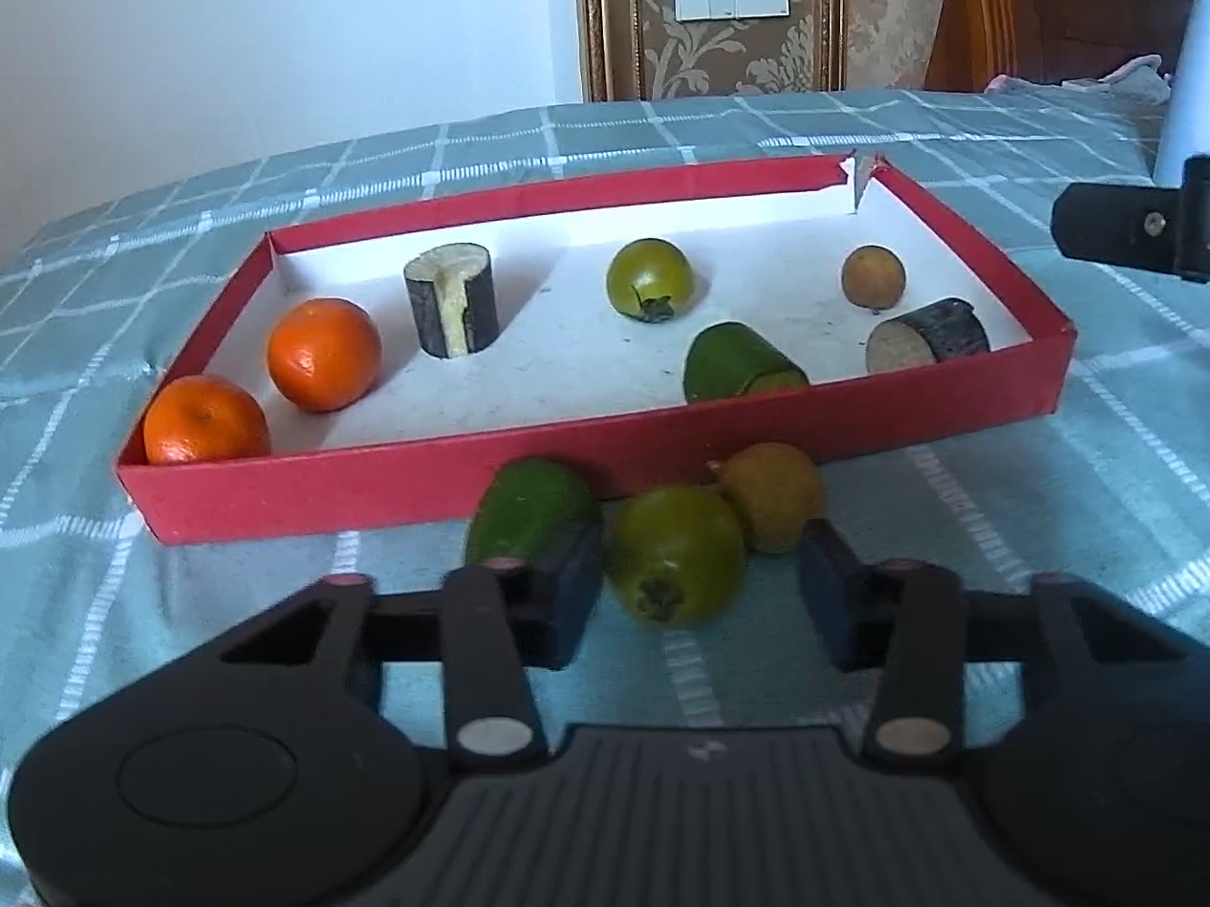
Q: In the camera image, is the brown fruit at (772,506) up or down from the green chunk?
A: down
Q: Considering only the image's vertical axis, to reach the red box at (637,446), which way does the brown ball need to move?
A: down
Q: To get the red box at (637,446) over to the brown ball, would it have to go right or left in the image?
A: right
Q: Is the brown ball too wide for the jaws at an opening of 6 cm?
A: no
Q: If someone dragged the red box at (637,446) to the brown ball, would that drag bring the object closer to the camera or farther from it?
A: farther
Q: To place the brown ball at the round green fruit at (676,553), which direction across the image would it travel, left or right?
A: left
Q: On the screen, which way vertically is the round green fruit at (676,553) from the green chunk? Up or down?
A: down
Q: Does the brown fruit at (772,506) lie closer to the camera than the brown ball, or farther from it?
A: closer
